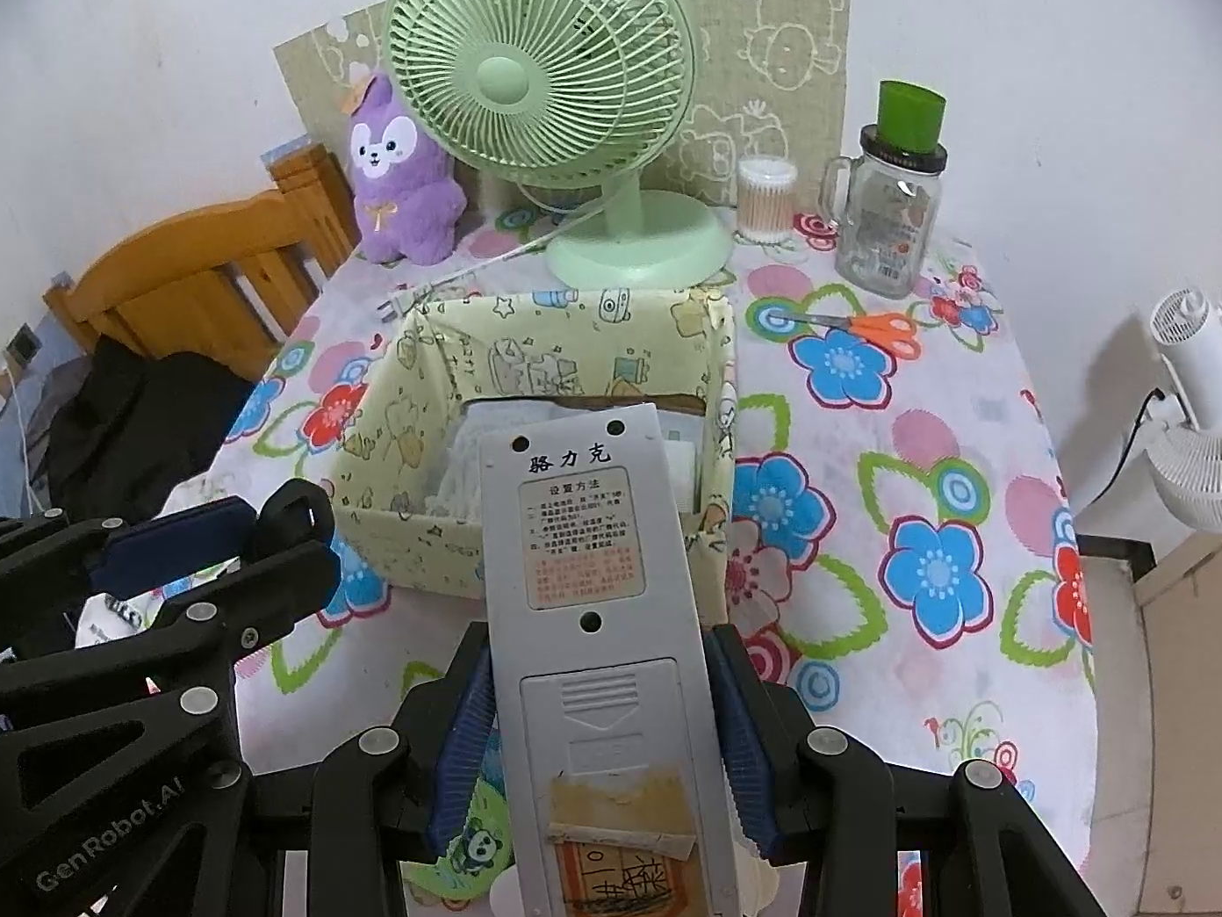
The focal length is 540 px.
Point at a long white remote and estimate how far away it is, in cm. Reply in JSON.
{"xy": [614, 769], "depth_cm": 9.4}
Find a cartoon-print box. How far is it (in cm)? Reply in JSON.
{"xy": [564, 345], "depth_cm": 31.6}
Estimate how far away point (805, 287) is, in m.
0.42
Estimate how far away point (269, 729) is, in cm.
27.8
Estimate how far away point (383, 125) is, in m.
0.41
